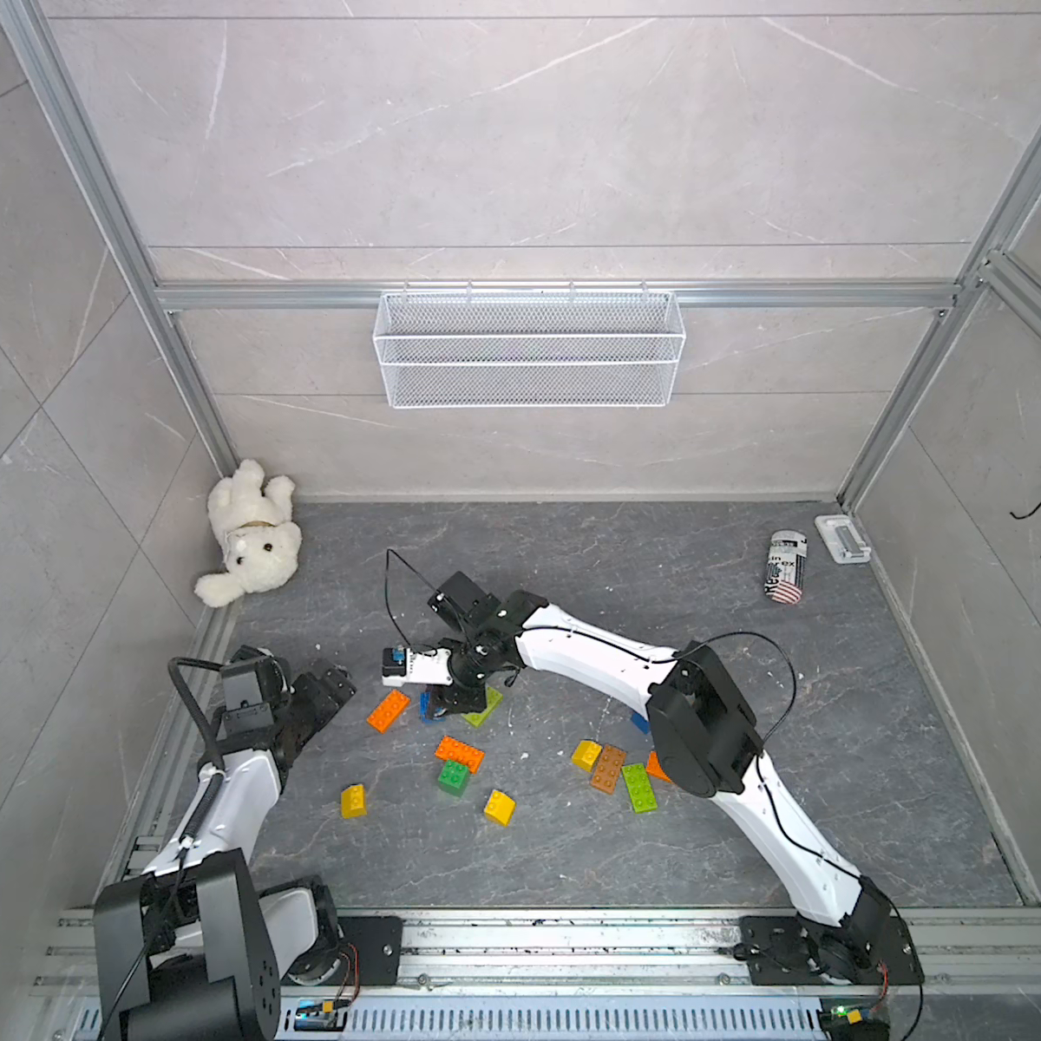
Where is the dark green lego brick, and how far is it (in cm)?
(454, 777), 85.0 cm
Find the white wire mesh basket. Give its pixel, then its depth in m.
(623, 357), 0.955 m
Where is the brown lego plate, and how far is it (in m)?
(612, 761), 0.894 m
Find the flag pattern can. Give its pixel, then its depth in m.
(787, 548), 1.112 m
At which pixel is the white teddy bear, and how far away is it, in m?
(251, 516), 1.093 m
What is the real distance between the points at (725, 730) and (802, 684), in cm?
44.0
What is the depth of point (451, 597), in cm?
78.0
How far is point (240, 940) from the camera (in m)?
0.420
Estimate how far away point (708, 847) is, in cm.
83.0
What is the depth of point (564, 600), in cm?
108.1
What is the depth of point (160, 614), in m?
0.994
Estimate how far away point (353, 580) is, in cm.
111.3
